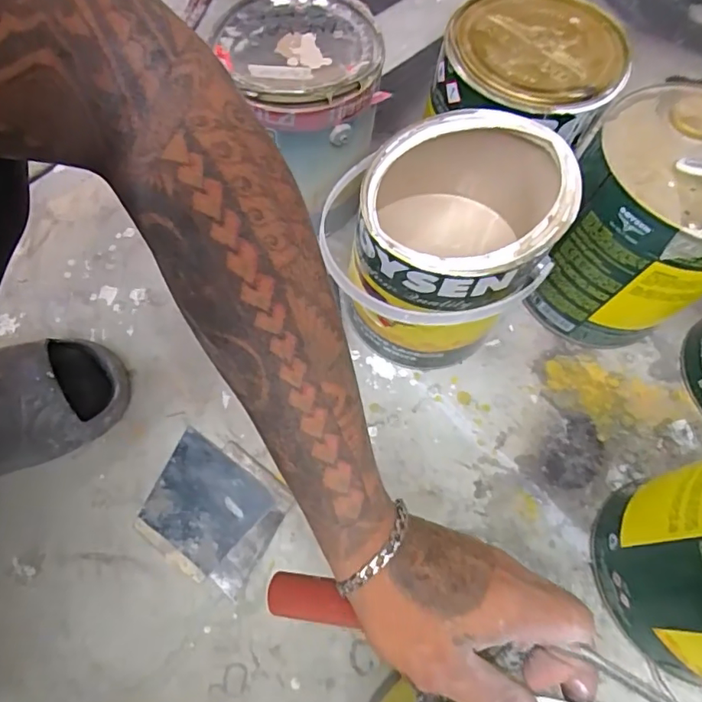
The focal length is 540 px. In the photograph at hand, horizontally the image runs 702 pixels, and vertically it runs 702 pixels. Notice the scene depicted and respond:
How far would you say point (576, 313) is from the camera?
560mm

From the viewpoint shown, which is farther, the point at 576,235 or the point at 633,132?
the point at 576,235

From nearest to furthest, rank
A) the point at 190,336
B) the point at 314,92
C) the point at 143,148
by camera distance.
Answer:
the point at 143,148 < the point at 314,92 < the point at 190,336

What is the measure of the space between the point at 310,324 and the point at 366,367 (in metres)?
0.338

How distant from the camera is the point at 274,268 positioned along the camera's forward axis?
216mm

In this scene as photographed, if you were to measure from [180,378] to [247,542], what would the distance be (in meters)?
0.176

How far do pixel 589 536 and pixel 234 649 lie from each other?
332 mm

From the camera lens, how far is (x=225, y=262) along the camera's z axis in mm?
207

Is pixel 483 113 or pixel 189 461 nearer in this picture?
pixel 483 113

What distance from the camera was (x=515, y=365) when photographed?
0.591m

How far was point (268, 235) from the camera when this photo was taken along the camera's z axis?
211 mm

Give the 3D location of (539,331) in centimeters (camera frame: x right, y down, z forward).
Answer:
(20.1, -2.6, 60.6)

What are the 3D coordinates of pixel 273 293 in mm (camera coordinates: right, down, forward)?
(-33, -25, 220)

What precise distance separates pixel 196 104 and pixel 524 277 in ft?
1.018

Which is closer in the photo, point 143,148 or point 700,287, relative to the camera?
point 143,148

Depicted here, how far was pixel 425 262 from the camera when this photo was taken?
1.277ft

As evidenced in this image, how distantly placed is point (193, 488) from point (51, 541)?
0.437 ft

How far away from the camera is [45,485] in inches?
19.72

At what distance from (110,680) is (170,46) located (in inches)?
19.19

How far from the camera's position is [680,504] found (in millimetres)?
426

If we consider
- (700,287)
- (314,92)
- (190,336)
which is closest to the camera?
(314,92)

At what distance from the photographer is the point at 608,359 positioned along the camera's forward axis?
60.0cm

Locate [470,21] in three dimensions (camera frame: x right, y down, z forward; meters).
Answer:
(0.108, -0.304, 0.475)
